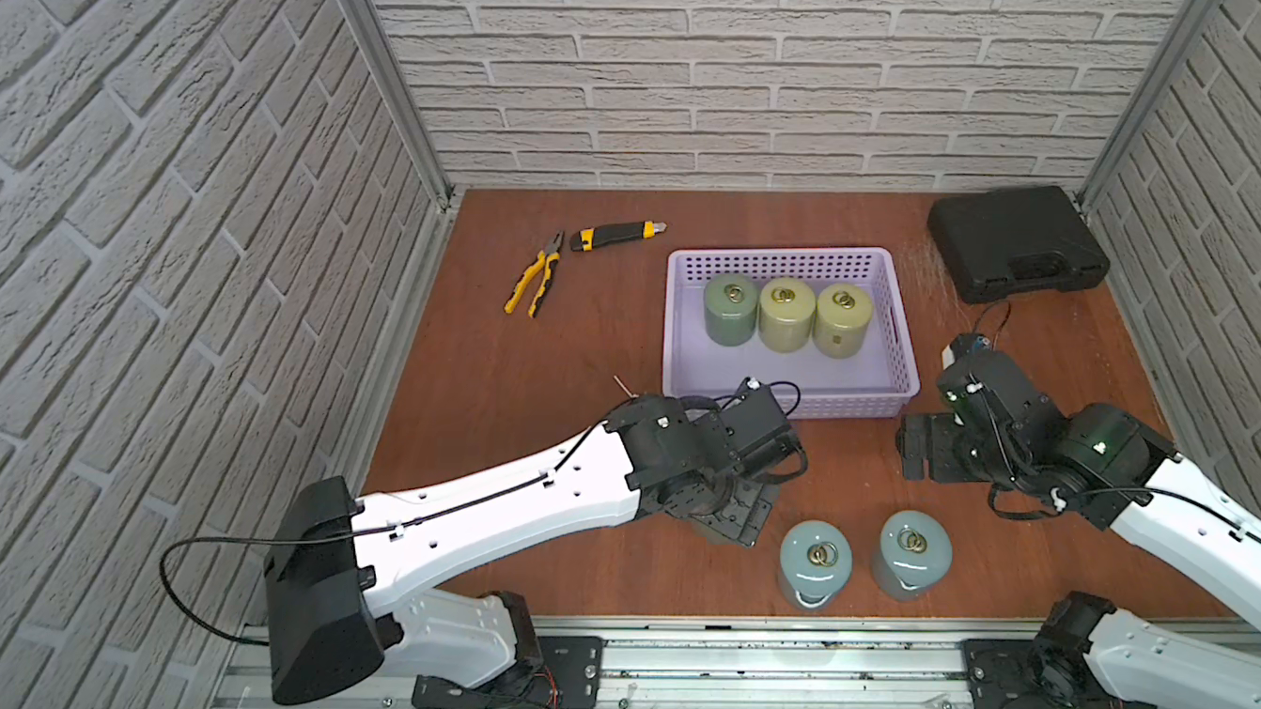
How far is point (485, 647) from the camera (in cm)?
59.5
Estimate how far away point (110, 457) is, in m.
0.602
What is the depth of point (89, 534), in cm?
58.5
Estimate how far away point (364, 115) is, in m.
1.018
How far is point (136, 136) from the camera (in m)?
0.617
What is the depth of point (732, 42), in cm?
103.9
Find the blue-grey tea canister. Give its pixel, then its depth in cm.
(817, 558), 74.6 cm
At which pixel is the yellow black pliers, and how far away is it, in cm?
(550, 256), 111.7 cm
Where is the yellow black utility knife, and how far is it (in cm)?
(587, 239), 113.8 cm
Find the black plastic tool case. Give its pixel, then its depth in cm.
(992, 246), 107.3 cm
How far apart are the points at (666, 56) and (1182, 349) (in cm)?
89.8
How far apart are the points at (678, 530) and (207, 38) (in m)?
0.757
